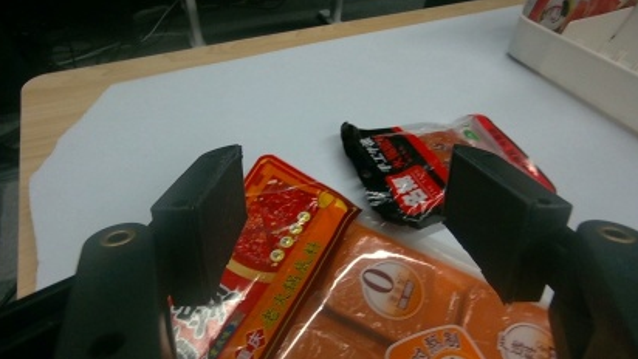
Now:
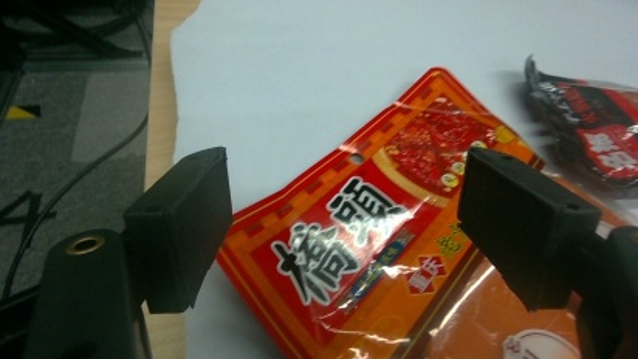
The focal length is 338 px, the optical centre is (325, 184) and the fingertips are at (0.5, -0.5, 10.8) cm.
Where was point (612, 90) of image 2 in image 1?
[413, 134]
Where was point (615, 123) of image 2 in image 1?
[415, 164]
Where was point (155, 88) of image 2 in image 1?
[21, 233]
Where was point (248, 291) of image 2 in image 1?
out of view
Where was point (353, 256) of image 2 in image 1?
[192, 348]
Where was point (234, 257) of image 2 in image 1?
out of view
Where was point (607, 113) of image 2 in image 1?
[409, 157]
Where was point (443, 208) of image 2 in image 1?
[270, 282]
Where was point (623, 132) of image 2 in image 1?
[420, 171]
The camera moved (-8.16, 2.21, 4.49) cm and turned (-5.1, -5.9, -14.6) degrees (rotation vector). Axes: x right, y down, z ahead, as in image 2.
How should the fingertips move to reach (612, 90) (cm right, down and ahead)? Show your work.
Match in image 1: (413, 134)
Lens distortion: small
With the camera's turn undone = (413, 134) rotated by (5.1, 5.9, 14.6) degrees = (467, 131)
Parallax in x = 467 - 612 = -145 px
Pixels from centre = 467 - 325 = 142 px
Depth = (focal length * move right - pixels from centre * move ahead) / parallax = (338 * (-8.16) - 142 * 4.49) / (-145) = (-2758.08 - 637.58) / (-145) = -3395.66 / (-145) = 23.4 cm
Right of the camera ~ 20.2 cm
Down from the camera ~ -6.6 cm
From the fingertips = (right, down, depth) - fingertips = (20.2, -6.6, 23.4) - (0.5, -0.5, 10.8) = (19.7, -6.1, 12.6) cm
Would closing now pinch that exact spot? no
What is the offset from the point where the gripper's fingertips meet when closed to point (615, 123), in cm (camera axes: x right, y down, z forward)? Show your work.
Match in image 1: (415, 164)
Lens distortion: small
With the camera's turn undone = (415, 164) rotated by (5.1, 5.9, 14.6) degrees = (460, 162)
Parallax in x = 460 - 615 = -155 px
Pixels from centre = 460 - 325 = 135 px
Depth = (focal length * move right - pixels from centre * move ahead) / parallax = (338 * (-8.16) - 135 * 4.49) / (-155) = (-2758.08 - 606.15) / (-155) = -3364.23 / (-155) = 21.7 cm
Right of the camera ~ 18.9 cm
Down from the camera ~ -4.0 cm
From the fingertips = (right, down, depth) - fingertips = (18.9, -4.0, 21.7) - (0.5, -0.5, 10.8) = (18.4, -3.5, 10.9) cm
Would closing now pinch that exact spot? no
